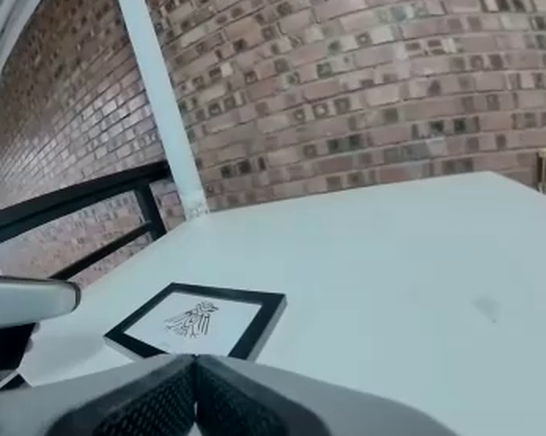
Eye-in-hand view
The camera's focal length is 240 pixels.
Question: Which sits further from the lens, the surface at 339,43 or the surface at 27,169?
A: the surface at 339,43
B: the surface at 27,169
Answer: B

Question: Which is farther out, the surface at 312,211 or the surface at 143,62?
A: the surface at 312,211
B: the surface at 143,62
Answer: B

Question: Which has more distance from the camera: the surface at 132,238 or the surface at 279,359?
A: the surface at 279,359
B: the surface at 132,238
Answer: B

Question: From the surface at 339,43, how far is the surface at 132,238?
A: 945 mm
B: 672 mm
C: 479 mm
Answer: A

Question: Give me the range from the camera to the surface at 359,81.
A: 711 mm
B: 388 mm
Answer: A

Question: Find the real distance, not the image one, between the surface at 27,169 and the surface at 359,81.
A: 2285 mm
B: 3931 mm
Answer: A

